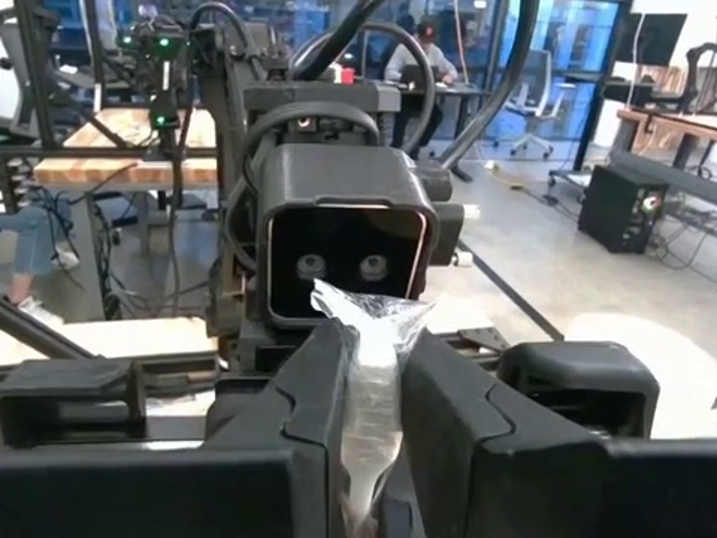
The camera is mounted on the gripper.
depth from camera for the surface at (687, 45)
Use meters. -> 3.564 meters, roughly.
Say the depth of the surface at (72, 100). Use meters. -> I'd estimate 1.561 meters.
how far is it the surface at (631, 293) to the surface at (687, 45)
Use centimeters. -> 206.2 centimeters
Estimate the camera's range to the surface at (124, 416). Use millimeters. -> Roughly 130 millimeters.
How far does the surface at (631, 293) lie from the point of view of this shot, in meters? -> Somewhere near 2.803 meters.
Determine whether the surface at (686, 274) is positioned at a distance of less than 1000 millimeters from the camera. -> No
